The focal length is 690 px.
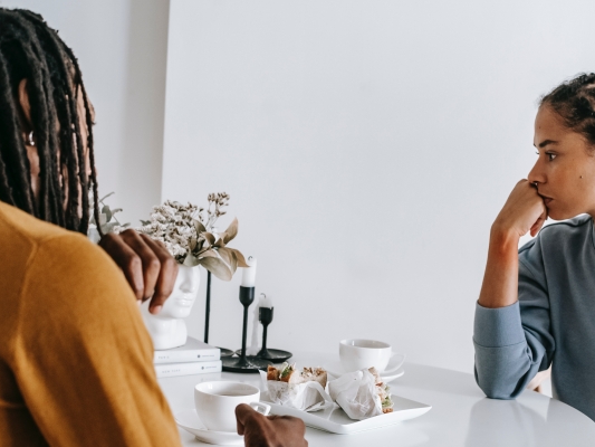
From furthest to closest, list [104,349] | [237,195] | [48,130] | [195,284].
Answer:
1. [237,195]
2. [195,284]
3. [48,130]
4. [104,349]

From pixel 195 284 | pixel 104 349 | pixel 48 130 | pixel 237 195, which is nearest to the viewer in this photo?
pixel 104 349

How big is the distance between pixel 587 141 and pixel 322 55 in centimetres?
132

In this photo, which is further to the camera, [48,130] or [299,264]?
[299,264]

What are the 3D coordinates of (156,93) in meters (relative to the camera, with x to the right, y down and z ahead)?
(-0.50, -0.46, 2.45)

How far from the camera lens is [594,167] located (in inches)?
56.3

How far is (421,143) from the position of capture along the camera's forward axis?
2.65m

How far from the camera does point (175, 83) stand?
2.42 m

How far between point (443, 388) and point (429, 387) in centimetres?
3

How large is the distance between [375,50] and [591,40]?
882 mm

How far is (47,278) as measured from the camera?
0.53 meters

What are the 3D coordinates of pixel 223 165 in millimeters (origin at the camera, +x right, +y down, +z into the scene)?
(-264, -207, 2484)

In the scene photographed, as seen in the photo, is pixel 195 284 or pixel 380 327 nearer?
pixel 195 284

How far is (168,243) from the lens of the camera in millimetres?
1401

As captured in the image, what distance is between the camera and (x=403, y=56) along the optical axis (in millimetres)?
2623

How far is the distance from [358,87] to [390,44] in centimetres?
21

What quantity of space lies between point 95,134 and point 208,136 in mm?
382

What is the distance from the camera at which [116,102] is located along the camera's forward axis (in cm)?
242

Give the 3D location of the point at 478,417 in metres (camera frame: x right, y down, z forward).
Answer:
(0.32, 0.34, 1.20)

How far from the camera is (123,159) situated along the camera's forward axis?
2433 mm

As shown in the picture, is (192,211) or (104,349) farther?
(192,211)

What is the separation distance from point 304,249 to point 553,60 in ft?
4.08

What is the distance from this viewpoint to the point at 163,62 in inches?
96.5
